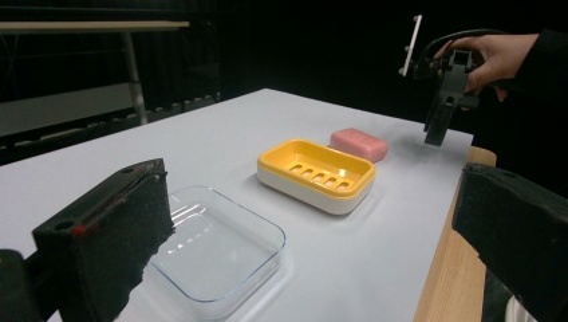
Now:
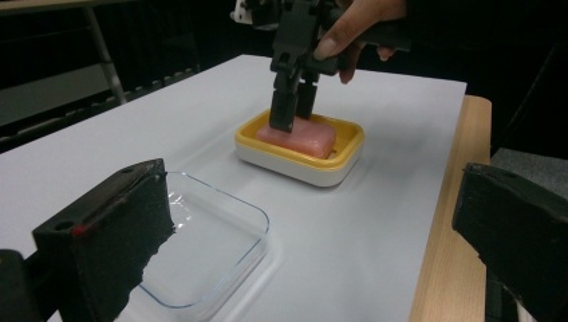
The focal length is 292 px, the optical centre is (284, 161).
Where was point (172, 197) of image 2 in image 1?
[196, 208]
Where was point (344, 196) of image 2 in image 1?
[354, 225]
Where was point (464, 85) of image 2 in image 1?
[471, 136]
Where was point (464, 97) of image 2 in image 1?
[470, 148]
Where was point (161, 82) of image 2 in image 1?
[181, 105]
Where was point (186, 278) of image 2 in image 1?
[206, 281]
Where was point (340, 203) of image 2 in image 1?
[350, 231]
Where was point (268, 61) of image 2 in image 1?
[289, 96]
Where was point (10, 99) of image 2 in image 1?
[41, 107]
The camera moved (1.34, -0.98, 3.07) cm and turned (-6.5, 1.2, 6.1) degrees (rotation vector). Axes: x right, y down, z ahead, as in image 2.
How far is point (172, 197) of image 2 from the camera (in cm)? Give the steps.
Same point in image 1: (196, 208)
Lens distortion: small
With the camera's turn undone = (196, 208) rotated by (6.5, -1.2, -6.1) degrees = (194, 184)
Disparity in x = 194 - 172 = 22 px
Pixels from centre = 194 - 284 = -90 px
Depth = (focal length · move right - pixels from centre · move ahead) / disparity = (292 · 1.34 - (-90) · 3.07) / 22 = (391.28 - (-276.3)) / 22 = 667.58 / 22 = 30.3 cm
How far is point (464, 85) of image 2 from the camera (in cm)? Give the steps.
Same point in image 1: (471, 136)
Lens distortion: small
With the camera's turn undone = (471, 136) rotated by (6.5, -1.2, -6.1) degrees = (461, 83)
Disparity in x = 461 - 464 = -3 px, too small to triangulate
Depth ≈ 51.8 cm
